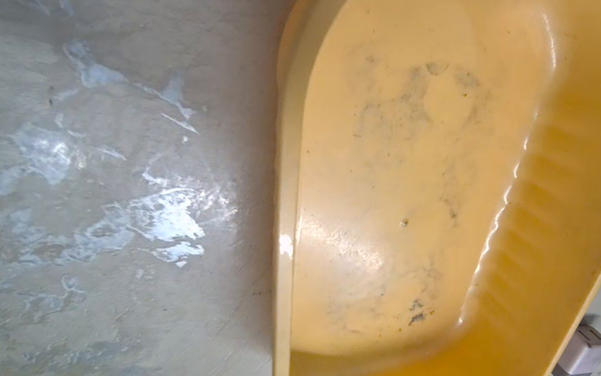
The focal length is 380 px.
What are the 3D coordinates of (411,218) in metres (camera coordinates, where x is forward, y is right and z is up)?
(0.198, 0.060, -0.015)

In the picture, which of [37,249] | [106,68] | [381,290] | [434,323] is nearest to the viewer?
[106,68]

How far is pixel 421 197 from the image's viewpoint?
19.4 centimetres

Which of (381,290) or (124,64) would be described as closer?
(124,64)

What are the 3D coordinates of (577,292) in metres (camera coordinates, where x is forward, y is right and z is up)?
(0.172, 0.142, -0.050)

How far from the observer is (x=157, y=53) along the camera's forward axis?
149 mm

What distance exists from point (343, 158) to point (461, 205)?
7.7 centimetres

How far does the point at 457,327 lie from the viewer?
0.801ft

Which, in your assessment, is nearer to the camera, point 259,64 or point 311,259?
point 259,64

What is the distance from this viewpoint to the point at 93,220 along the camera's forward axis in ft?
0.555

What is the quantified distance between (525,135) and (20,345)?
25.8 cm

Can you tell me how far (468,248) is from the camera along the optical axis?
0.218 m

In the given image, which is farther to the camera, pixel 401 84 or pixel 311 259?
pixel 311 259

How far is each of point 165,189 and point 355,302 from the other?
0.114 meters

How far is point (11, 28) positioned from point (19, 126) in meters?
0.029

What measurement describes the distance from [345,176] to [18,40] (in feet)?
0.390

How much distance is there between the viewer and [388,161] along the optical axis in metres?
0.181

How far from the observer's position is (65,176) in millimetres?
160

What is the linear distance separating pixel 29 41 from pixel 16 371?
0.137 meters

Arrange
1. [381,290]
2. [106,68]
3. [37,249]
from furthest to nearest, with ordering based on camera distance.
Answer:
[381,290] → [37,249] → [106,68]

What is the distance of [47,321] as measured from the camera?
18.4 centimetres

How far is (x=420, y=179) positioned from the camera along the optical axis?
189mm

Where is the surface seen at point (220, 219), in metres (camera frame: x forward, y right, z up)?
(0.180, -0.034, -0.014)
